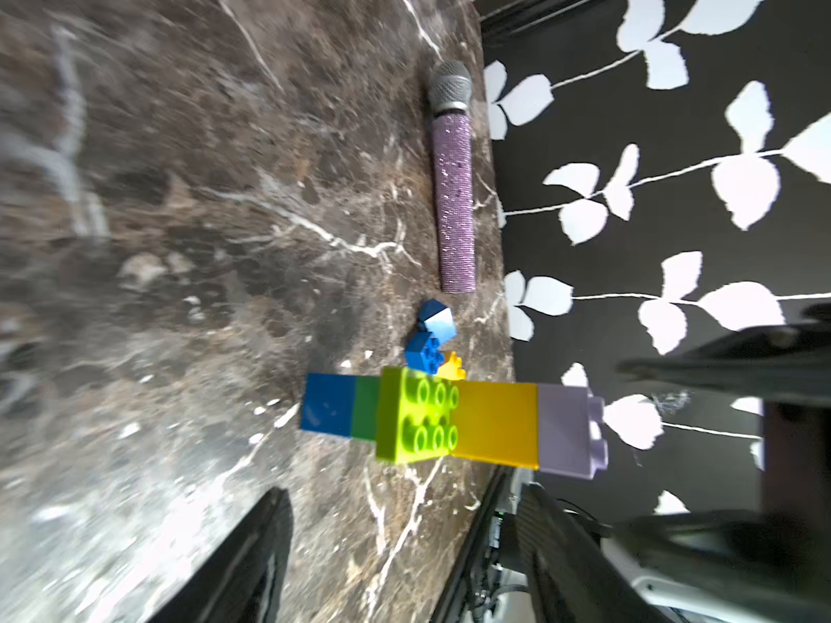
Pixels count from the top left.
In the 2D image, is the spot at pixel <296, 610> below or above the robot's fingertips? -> below
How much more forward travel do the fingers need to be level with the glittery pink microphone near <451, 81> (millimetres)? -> 371 millimetres
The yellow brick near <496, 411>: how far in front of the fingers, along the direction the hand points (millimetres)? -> 53 millimetres
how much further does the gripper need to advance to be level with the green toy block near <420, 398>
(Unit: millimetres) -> 42 millimetres
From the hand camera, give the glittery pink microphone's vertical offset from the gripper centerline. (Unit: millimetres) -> up 117 millimetres
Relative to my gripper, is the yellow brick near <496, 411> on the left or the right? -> right
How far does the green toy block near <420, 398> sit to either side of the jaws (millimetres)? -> right 8 millimetres
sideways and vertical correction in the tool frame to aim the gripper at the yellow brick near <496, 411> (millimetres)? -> right 42 millimetres, down 21 millimetres
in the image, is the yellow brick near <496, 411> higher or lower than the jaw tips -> higher
